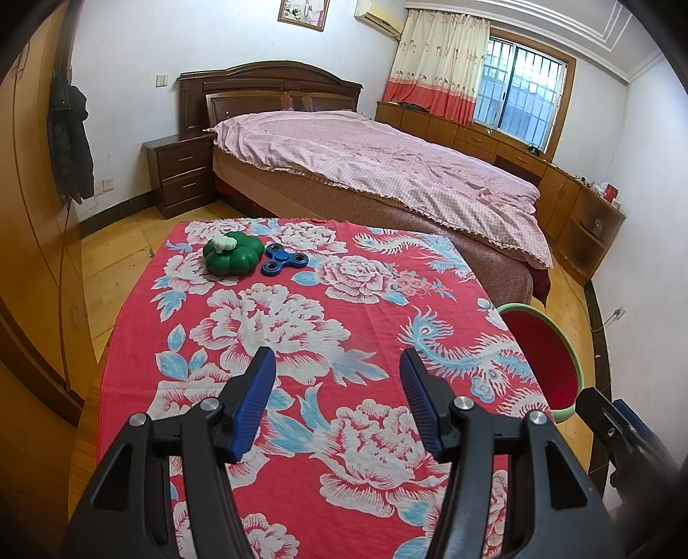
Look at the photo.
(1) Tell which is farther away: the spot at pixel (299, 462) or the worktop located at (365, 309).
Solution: The worktop located at (365, 309).
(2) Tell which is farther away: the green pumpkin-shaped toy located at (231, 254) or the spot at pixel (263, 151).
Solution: The spot at pixel (263, 151).
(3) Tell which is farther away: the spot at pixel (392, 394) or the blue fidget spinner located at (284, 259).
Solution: The blue fidget spinner located at (284, 259).
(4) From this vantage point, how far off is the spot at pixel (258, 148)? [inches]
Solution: 49.6 inches.
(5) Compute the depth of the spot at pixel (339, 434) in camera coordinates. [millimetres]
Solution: 216 millimetres.
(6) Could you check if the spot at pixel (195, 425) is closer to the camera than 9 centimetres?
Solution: Yes.
